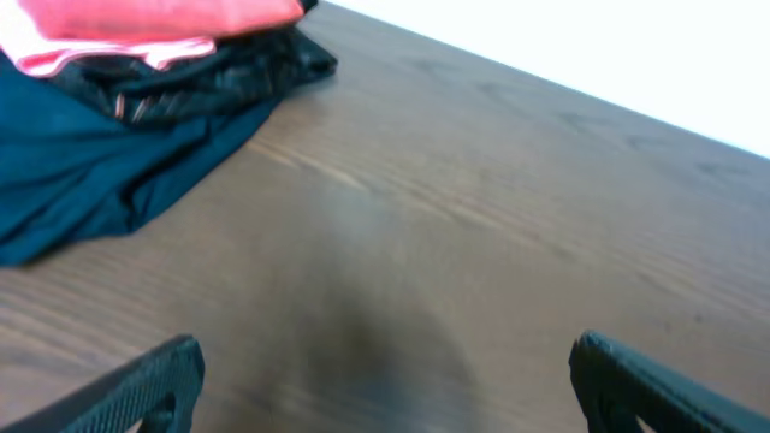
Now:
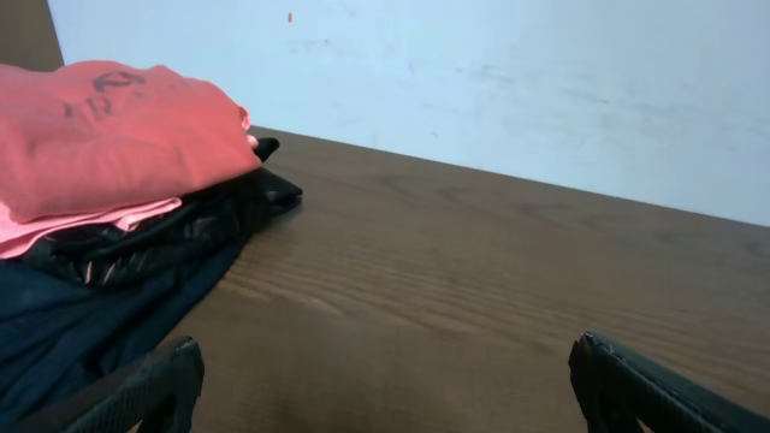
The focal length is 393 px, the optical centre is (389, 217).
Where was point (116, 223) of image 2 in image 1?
[144, 57]
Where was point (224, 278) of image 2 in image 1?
[253, 139]
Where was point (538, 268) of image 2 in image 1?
[571, 179]
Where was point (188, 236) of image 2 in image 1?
[219, 85]
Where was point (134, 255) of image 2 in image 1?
[163, 95]
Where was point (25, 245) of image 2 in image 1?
[52, 65]
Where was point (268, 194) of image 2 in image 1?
[303, 57]
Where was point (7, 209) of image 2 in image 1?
[33, 22]
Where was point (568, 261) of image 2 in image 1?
[603, 177]
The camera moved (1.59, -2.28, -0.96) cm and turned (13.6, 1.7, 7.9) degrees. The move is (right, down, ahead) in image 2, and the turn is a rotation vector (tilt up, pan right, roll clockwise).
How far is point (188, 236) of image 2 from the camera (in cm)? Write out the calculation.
In image 1: (219, 85)
Lens distortion: small
Without the rotation = (219, 85) rotated by (-13.6, -1.7, -7.9) degrees = (203, 206)
Parallax in y = 206 − 236 = -30 px
Pixels from centre = 206 − 217 = -11 px
Depth = (focal length × move down − pixels from centre × move ahead) ÷ parallax = (393 × (-2.28) − (-11) × (-0.96)) ÷ (-30) = (-896.04 − 10.56) ÷ (-30) = -906.6 ÷ (-30) = 30.2 cm
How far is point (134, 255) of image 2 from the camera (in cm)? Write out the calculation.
In image 1: (163, 95)
Lens distortion: small
Without the rotation = (163, 95) rotated by (-13.6, -1.7, -7.9) degrees = (147, 222)
Parallax in y = 222 − 255 = -33 px
Pixels from centre = 222 − 217 = 5 px
Depth = (focal length × move down − pixels from centre × move ahead) ÷ parallax = (393 × (-2.28) − 5 × (-0.96)) ÷ (-33) = (-896.04 − (-4.8)) ÷ (-33) = -891.24 ÷ (-33) = 27.0 cm
